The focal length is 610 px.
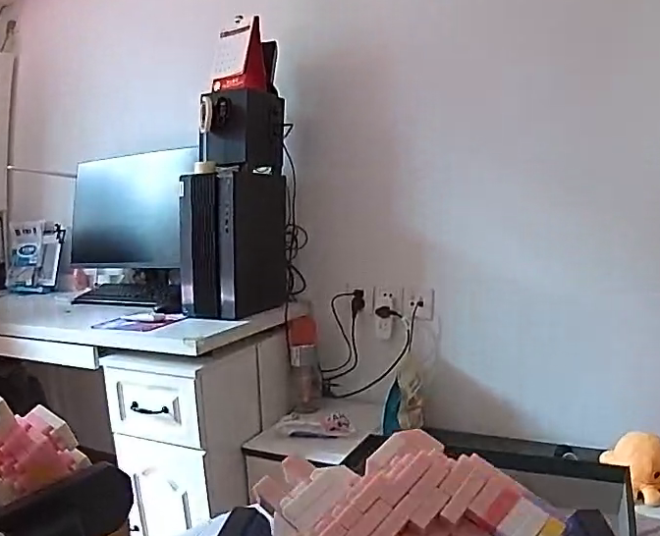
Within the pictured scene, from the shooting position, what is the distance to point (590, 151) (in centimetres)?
144.4

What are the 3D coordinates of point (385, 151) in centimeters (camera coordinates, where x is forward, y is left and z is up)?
(166.7, -14.8, 32.6)

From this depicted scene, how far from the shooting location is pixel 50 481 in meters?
0.13

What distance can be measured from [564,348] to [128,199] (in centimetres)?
137.0

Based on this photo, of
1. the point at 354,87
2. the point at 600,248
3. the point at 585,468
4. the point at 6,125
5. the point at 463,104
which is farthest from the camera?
the point at 6,125

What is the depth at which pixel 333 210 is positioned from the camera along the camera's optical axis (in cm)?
173.7

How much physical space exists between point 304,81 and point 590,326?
107.1cm

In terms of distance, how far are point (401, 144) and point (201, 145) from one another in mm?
536

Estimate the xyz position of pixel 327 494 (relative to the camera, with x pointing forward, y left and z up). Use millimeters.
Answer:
(98, 1, -38)

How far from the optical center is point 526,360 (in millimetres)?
1536

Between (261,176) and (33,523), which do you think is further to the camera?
(261,176)

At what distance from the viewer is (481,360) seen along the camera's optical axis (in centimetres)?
158.6

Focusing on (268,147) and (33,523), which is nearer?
(33,523)

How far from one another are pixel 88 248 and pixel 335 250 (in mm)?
848

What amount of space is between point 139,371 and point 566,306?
1075 millimetres

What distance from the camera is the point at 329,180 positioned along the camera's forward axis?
5.703ft

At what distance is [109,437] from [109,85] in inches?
52.74

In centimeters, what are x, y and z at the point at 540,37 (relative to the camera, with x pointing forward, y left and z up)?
(148.0, -53.7, 63.8)

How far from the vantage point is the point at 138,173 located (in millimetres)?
1826

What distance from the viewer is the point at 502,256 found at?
5.092 ft

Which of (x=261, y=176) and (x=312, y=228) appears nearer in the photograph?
(x=261, y=176)

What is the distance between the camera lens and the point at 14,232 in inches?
91.27

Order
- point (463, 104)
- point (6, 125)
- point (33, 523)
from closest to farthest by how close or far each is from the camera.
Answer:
point (33, 523), point (463, 104), point (6, 125)
